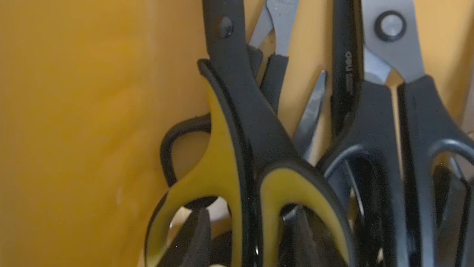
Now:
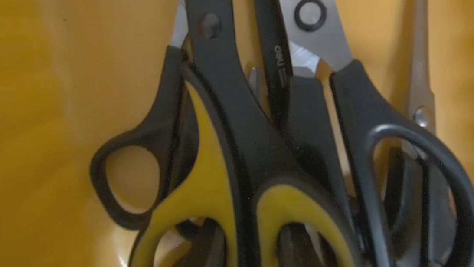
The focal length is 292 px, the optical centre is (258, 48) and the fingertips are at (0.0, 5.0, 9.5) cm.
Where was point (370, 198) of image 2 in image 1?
[424, 205]
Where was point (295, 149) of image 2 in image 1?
[359, 150]
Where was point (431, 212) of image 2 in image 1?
[468, 232]
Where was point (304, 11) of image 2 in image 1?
[385, 22]
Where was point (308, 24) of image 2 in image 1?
[388, 35]
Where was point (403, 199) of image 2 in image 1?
[445, 215]
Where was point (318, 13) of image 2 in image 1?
[399, 26]
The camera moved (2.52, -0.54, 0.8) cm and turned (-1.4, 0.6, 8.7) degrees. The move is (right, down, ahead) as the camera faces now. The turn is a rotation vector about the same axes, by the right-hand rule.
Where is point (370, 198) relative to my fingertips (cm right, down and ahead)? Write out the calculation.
In image 1: (424, 205)
Lens distortion: small
Corrected for the turn = (424, 205) rotated by (1.4, -0.6, -8.7) degrees = (439, 169)
Parallax in x = 439 - 370 = 69 px
Pixels from centre = 439 - 258 = 181 px
Depth = (focal length * move right - pixels from centre * move ahead) / parallax = (292 * 2.52 - 181 * 0.8) / 69 = (735.84 - 144.8) / 69 = 591.04 / 69 = 8.6 cm
Right of the camera ~ 3.3 cm
Down from the camera ~ 4.1 cm
Offset = (right, down, depth) - fingertips = (3.3, 4.1, 8.6) - (0.0, 5.0, 9.5) = (3.3, -0.9, -0.9) cm
Between the fingers? maybe
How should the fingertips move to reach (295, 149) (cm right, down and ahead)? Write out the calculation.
In image 1: (359, 150)
Lens distortion: small
Corrected for the turn = (359, 150) rotated by (1.4, -0.6, -8.7) degrees = (368, 126)
Parallax in x = 368 - 295 = 73 px
Pixels from centre = 368 - 258 = 110 px
Depth = (focal length * move right - pixels from centre * move ahead) / parallax = (292 * 2.52 - 110 * 0.8) / 73 = (735.84 - 88) / 73 = 647.84 / 73 = 8.9 cm
Right of the camera ~ 1.2 cm
Down from the camera ~ 2.9 cm
Offset = (right, down, depth) - fingertips = (1.2, 2.9, 8.9) - (0.0, 5.0, 9.5) = (1.2, -2.1, -0.6) cm
Between the fingers? no
